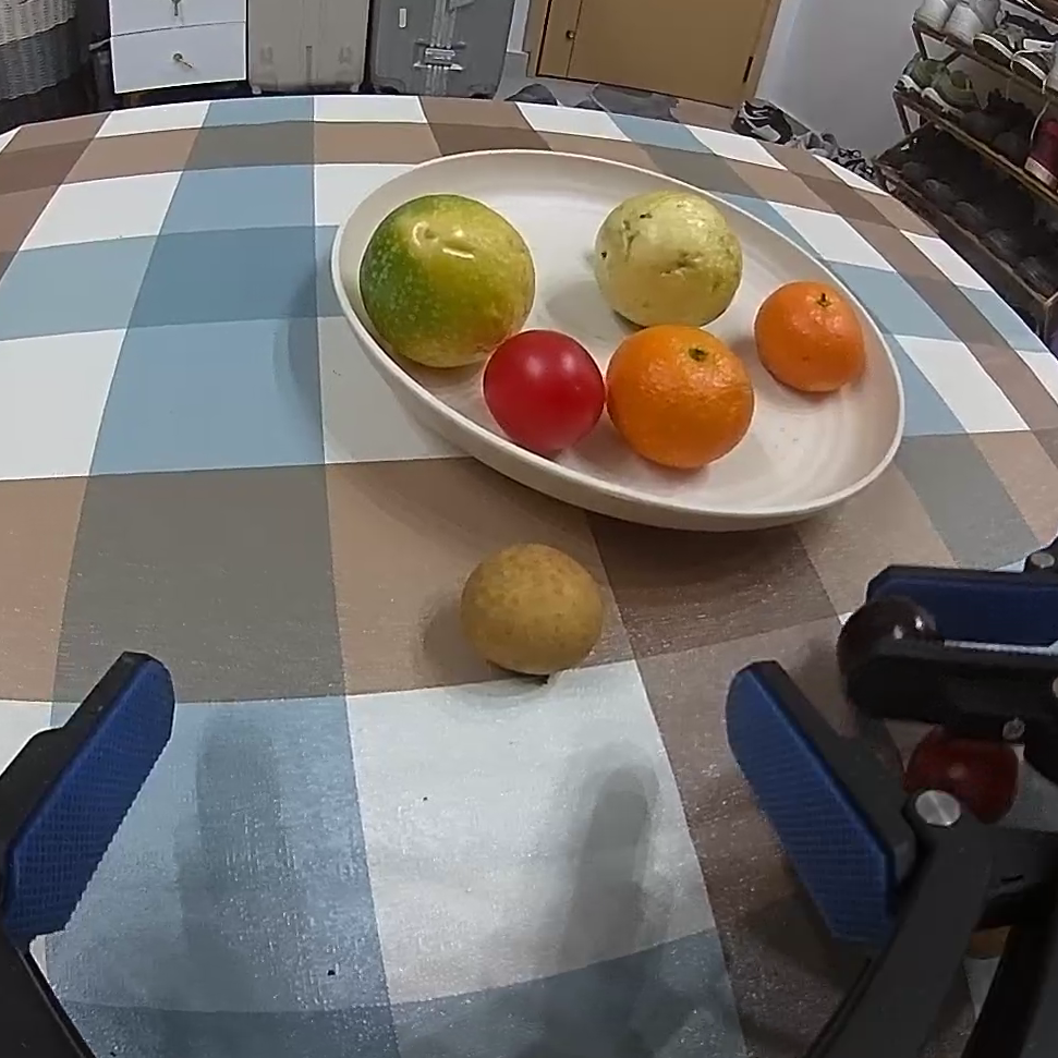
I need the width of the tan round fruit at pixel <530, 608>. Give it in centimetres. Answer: A gripper closing on the tan round fruit at pixel <530, 608> needs an opening of about 3.4cm.
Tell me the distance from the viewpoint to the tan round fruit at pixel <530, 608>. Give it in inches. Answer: In this image, the depth of the tan round fruit at pixel <530, 608> is roughly 5.8in.
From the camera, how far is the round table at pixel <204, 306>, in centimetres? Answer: Measured from the camera, the round table at pixel <204, 306> is 24.9cm away.
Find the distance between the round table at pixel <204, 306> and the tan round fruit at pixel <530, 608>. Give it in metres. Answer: The 3D distance between the round table at pixel <204, 306> and the tan round fruit at pixel <530, 608> comes to 0.181m.
